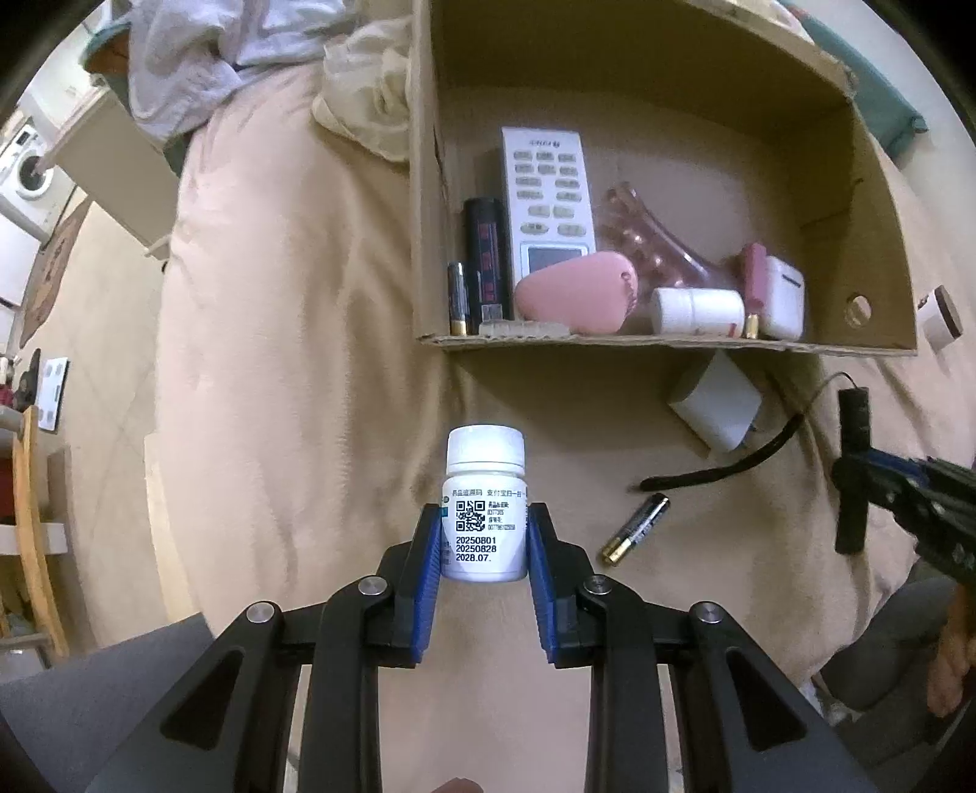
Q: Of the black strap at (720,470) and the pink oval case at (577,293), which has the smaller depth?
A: the pink oval case
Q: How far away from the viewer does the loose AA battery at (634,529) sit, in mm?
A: roughly 165 millimeters
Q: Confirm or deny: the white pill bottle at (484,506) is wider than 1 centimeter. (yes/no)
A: yes
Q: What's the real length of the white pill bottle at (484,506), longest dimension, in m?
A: roughly 0.047 meters
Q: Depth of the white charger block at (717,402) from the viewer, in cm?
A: roughly 16.6 centimeters
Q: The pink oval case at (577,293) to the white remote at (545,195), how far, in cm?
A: roughly 6.1 centimeters
